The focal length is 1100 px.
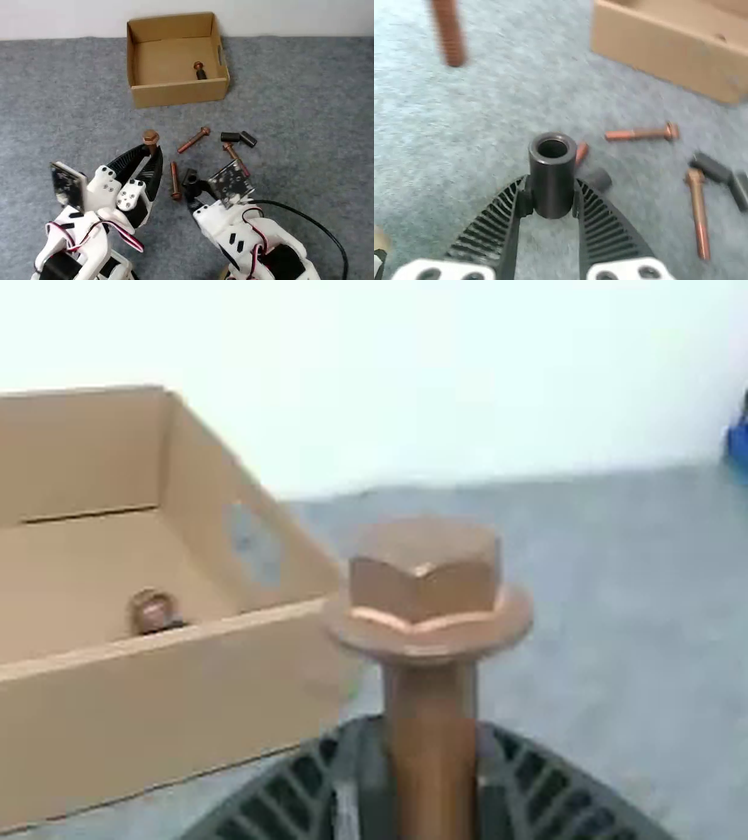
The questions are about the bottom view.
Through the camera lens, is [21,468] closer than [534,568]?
Yes

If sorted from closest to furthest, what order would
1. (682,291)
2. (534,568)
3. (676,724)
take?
1. (676,724)
2. (534,568)
3. (682,291)

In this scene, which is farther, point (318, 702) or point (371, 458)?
point (371, 458)

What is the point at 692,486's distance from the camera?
0.720 meters

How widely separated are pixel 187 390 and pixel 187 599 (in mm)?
114

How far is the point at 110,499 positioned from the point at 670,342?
0.363 metres

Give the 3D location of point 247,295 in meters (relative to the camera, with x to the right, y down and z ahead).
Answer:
(-0.061, -0.129, 0.547)

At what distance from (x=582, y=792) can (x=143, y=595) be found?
1.246 feet

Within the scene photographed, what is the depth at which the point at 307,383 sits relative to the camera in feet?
1.925

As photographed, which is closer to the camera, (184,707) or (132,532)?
(184,707)

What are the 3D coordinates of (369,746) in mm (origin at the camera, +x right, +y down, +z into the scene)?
(-1, 21, 124)

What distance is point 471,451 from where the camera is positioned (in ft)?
2.162

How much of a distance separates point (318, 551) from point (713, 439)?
414 millimetres

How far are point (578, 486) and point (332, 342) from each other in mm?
199

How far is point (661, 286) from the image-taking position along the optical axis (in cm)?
66.1

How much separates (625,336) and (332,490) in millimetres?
208

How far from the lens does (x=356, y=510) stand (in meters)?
0.613

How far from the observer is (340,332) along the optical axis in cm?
58.0

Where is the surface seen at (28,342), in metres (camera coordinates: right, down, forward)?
(-0.154, -0.098, 0.514)

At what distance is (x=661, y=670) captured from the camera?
0.527 meters

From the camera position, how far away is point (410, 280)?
22.94 inches

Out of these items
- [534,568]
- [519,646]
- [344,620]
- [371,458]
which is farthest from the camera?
[371,458]

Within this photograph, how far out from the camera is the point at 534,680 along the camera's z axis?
1.642 feet
